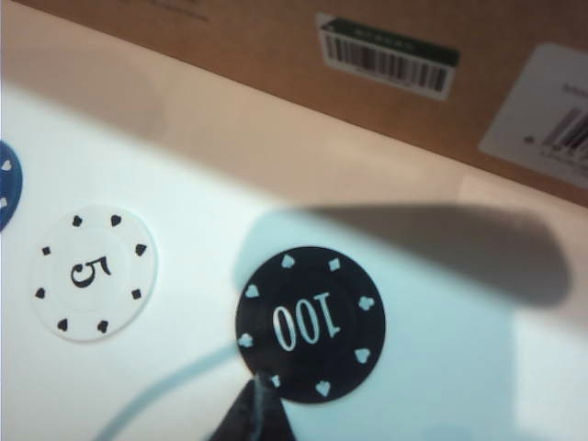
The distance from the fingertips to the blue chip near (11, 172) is 4.0 inches.
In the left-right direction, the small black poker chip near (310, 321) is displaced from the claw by 0.5 inches to the right.
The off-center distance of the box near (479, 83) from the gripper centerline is 1.6 inches to the right.
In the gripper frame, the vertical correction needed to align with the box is 2.5 inches up.
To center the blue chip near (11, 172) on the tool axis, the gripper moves 3.2 inches to the left and 1.0 inches up.
